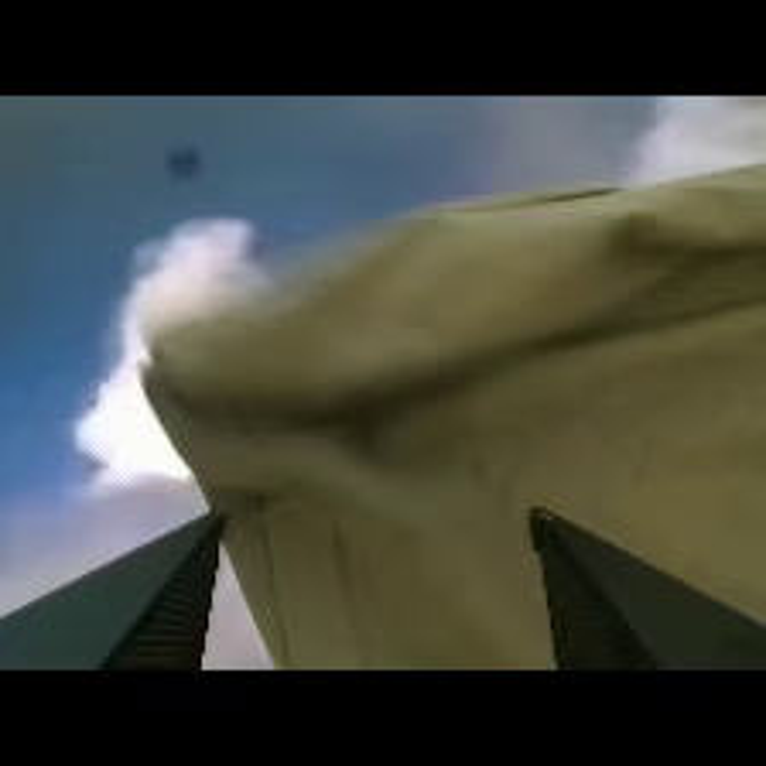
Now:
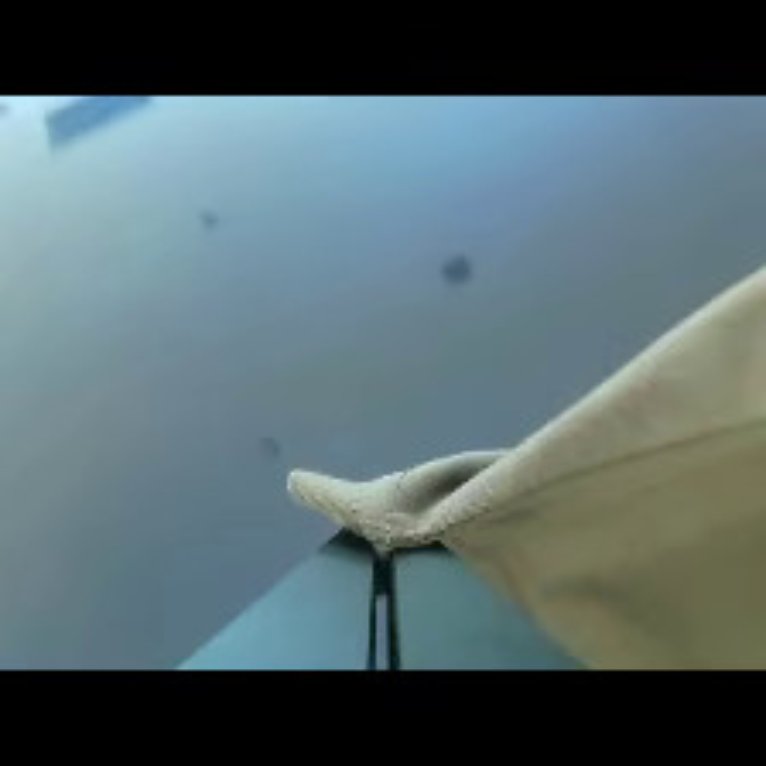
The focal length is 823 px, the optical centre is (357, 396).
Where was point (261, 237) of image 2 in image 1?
out of view
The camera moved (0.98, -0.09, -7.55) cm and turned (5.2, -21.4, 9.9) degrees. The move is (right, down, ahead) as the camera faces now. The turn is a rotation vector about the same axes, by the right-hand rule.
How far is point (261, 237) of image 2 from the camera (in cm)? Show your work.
Match in image 1: out of view, so can't triangulate
Depth by eye ≈ 41.5 cm
